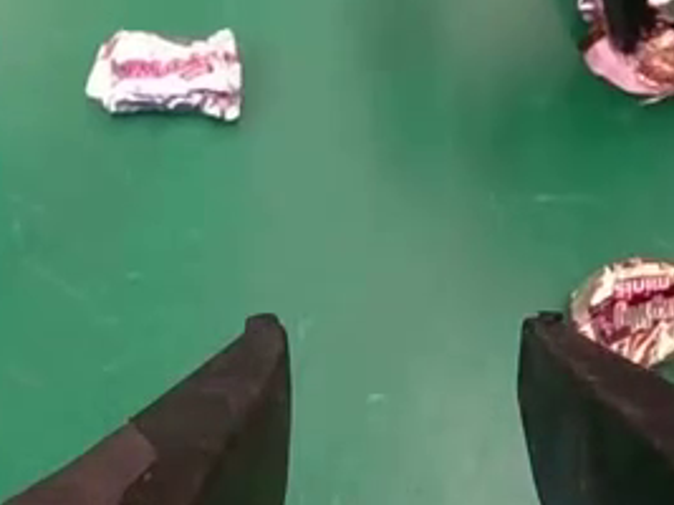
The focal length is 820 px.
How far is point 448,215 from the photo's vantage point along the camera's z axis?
0.264 m

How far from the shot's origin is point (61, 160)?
0.273 meters

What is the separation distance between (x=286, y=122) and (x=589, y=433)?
0.211 meters

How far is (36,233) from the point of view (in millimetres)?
260

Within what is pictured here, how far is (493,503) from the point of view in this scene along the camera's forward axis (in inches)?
8.84

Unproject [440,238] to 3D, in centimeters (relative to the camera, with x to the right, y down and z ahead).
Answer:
(3.3, -0.5, 26.1)

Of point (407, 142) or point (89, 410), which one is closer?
point (89, 410)

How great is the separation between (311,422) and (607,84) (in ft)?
0.520

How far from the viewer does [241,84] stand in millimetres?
287

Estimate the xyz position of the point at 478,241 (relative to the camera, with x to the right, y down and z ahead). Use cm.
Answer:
(4.5, -0.4, 26.1)

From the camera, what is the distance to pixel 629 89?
284 mm

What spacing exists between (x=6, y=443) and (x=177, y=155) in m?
0.104

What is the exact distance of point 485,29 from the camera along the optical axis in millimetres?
300

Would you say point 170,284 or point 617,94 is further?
point 617,94

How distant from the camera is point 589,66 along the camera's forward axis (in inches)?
11.48

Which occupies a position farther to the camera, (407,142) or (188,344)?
(407,142)

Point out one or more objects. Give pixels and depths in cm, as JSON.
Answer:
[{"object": "silvery candy", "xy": [167, 71], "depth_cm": 28.1}]

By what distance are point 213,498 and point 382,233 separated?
0.197 metres
